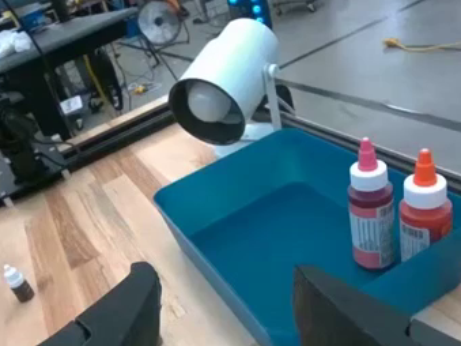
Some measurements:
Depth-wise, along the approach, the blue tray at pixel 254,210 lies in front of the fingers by 395 millimeters.
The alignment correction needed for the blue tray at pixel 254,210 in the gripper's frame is 71 millimeters to the right and 136 millimeters down.
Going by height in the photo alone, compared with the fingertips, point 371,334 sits lower.
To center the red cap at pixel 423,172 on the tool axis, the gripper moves 157 millimeters to the right and 33 millimeters down.
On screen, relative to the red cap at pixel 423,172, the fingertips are lower.
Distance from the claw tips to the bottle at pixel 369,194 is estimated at 278 millimeters.
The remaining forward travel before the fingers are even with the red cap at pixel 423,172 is 204 millimeters.
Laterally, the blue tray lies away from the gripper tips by 71 millimeters to the right.
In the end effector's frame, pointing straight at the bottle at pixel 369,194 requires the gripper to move down.
